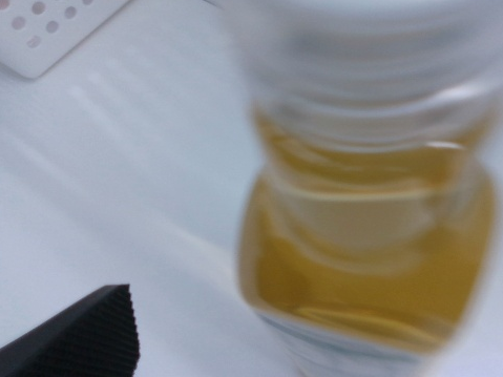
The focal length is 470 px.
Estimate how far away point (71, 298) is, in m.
0.23
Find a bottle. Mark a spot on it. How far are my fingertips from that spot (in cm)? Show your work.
Where the fingertips would meet: pixel (339, 319), depth: about 11.9 cm
Bottle: pixel (378, 74), depth: about 30.3 cm
Forward = object depth - fingertip depth = 30.3 - 11.9 = 18.4 cm
Right of the fingertips: about 3.6 cm
Down from the fingertips: about -10.7 cm
Straight-line distance = sqrt(forward^2 + right^2 + down^2) = sqrt(18.4^2 + 3.6^2 + (-10.7)^2) = 21.6 cm
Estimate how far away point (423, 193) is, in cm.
25.6
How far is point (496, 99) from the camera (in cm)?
28.3
